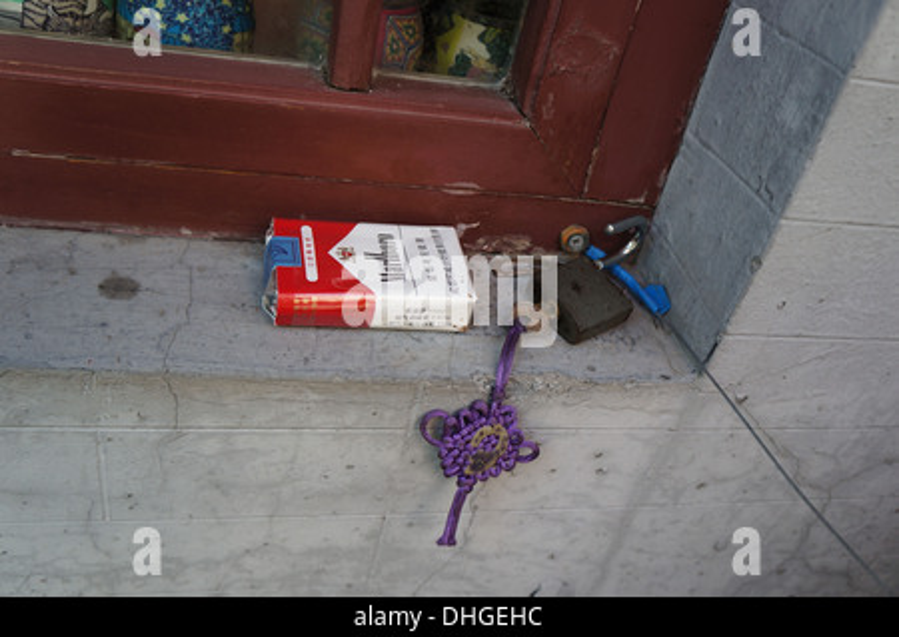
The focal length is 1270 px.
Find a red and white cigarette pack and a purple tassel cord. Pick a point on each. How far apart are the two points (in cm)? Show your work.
Red and white cigarette pack: pixel (366, 276), depth: about 50.9 cm
Purple tassel cord: pixel (480, 440), depth: about 52.6 cm
Difference in the image plane: about 8.2 cm
Depth difference = 52.6 - 50.9 = 1.7 cm
Distance = sqrt(difference in the image plane^2 + depth difference^2) = sqrt(8.2^2 + 1.7^2) = 8.4 cm
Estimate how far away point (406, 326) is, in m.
0.519
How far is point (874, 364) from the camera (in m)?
0.555
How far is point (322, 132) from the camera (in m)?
0.516
